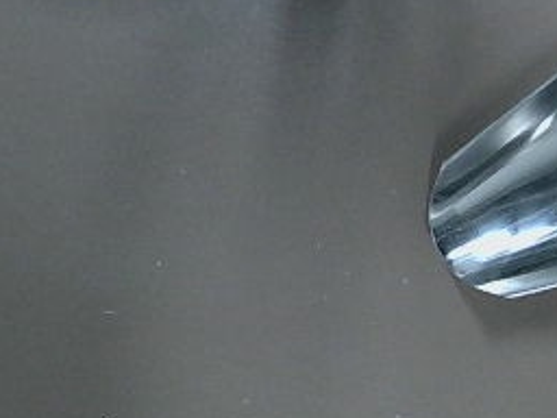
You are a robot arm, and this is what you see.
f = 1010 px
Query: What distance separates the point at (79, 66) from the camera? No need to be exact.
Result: 48 cm
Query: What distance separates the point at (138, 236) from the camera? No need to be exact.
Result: 47 cm
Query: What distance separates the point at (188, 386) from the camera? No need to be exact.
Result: 45 cm
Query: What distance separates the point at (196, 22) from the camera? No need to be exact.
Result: 49 cm
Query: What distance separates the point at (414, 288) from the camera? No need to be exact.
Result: 47 cm
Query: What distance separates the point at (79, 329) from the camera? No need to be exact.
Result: 46 cm
